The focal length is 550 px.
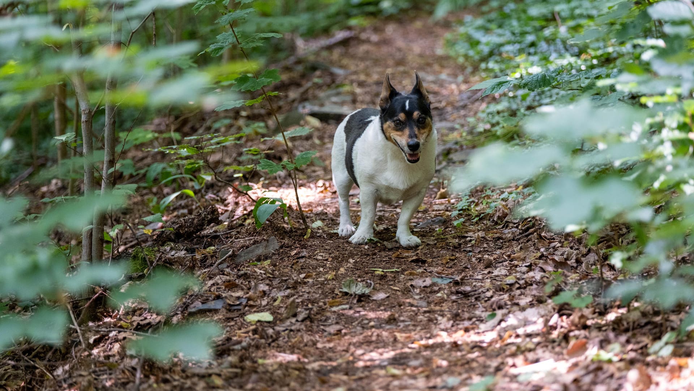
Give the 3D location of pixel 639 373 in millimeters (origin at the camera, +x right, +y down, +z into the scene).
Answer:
(1377, 838, 2590)

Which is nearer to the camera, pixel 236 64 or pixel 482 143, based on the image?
pixel 236 64

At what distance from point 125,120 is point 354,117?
631 cm

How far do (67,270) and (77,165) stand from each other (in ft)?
4.03

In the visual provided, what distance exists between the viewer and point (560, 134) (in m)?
2.15

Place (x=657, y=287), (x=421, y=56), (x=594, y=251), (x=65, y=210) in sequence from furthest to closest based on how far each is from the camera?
1. (x=421, y=56)
2. (x=594, y=251)
3. (x=657, y=287)
4. (x=65, y=210)

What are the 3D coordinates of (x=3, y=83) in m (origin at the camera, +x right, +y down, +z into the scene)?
(-1.70, -0.55, 2.71)

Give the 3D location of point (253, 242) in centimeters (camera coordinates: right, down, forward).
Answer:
(-86, 43, 502)

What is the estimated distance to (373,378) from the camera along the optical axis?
9.89ft

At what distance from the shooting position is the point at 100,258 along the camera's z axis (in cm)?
429

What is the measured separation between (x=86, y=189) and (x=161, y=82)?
6.37 ft

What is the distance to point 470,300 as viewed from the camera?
3889 millimetres

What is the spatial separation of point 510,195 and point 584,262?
161cm

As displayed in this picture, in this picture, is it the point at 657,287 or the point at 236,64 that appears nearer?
the point at 236,64

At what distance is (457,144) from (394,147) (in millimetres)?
2832

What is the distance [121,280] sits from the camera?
468cm

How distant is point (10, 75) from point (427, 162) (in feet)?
10.9

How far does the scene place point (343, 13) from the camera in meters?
19.6

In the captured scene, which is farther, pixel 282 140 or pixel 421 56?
pixel 421 56

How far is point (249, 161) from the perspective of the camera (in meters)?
7.64

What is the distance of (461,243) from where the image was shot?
5.02 meters

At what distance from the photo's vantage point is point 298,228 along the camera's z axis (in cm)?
543

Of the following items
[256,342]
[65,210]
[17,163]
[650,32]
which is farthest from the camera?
[17,163]
